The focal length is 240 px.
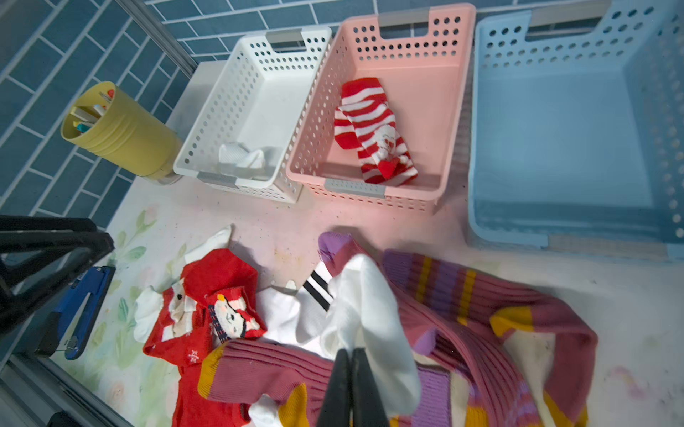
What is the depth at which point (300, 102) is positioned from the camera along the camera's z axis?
0.493m

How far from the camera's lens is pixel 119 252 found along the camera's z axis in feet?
1.615

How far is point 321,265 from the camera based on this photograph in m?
0.360

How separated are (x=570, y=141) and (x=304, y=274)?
411 mm

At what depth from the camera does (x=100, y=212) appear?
22.06 inches

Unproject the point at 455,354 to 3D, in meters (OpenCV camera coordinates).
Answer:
(0.119, 0.133, 0.256)

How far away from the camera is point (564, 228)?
0.294m

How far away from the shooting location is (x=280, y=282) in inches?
14.69

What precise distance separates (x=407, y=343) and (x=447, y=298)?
220 mm

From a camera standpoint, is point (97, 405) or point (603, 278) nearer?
point (603, 278)

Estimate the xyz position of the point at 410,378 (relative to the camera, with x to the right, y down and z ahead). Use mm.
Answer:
(28, 61, 100)

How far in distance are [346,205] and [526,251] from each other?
9.71 inches

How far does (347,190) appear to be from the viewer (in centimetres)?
30.3

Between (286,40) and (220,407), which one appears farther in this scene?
(286,40)

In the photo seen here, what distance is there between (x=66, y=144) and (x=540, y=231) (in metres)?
0.853

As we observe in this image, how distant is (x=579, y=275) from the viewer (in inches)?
10.85

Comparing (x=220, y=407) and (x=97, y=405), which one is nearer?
(x=220, y=407)

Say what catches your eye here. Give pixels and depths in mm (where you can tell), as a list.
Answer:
- white sock [370, 306]
- purple socks [518, 295]: 276 mm
